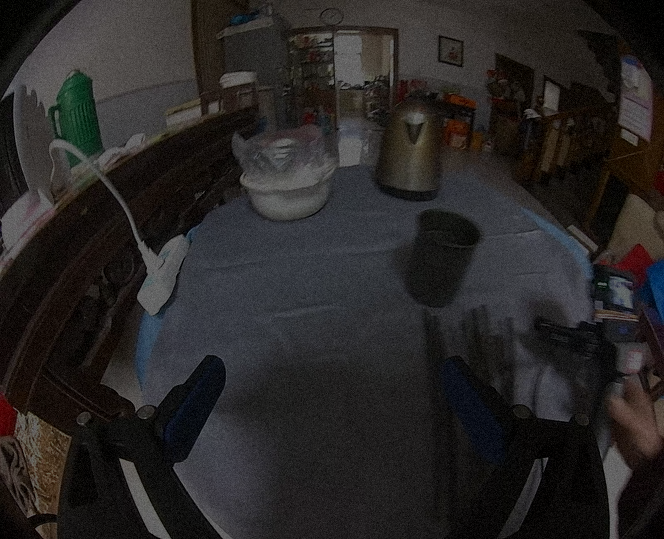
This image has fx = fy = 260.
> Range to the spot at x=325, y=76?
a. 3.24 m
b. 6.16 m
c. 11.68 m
a
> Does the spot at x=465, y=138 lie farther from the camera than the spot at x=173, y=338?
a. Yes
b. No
a
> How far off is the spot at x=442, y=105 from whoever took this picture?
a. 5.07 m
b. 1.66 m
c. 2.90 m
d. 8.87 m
c
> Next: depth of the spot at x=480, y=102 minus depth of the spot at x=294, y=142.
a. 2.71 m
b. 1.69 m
a
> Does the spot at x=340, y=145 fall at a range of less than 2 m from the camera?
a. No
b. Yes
a
